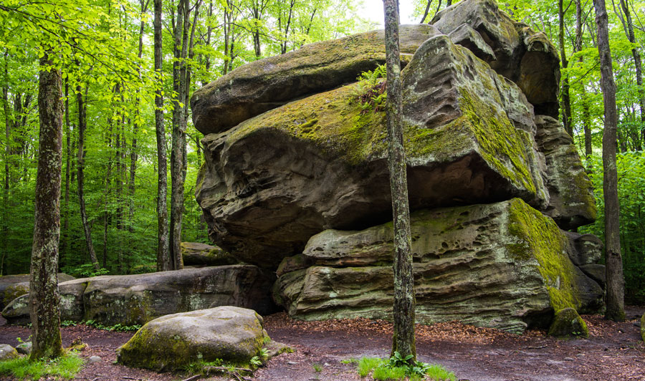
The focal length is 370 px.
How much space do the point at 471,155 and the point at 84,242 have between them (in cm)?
1861

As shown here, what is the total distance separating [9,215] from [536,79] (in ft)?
77.7

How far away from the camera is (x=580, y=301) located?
10000 millimetres

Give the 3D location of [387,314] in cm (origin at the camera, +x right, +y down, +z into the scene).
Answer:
(163, 313, 928)

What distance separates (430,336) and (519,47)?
12217mm

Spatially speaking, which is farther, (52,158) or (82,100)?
(82,100)

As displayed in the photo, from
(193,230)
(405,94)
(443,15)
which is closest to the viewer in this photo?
(405,94)

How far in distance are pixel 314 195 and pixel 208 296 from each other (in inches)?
184

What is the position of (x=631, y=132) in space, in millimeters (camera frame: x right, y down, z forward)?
(17129, -3196, 20406)

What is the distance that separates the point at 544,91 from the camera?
49.3ft

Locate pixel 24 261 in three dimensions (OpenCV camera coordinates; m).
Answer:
(-14.14, 3.34, 17.45)

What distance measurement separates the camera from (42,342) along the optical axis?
237 inches

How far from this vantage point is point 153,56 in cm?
2202

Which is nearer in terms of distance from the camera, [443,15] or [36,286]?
[36,286]

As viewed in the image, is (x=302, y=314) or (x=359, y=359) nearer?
(x=359, y=359)

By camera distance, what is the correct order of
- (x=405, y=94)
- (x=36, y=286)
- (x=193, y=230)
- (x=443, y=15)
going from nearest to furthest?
(x=36, y=286) → (x=405, y=94) → (x=443, y=15) → (x=193, y=230)

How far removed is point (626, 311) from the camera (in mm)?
11211

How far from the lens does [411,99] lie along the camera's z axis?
980 cm

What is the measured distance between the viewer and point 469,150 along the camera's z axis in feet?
27.8

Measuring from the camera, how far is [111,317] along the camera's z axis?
10.4 m

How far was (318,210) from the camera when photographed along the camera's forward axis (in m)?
11.3

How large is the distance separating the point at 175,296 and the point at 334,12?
21.6 meters

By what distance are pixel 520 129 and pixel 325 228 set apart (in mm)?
7559
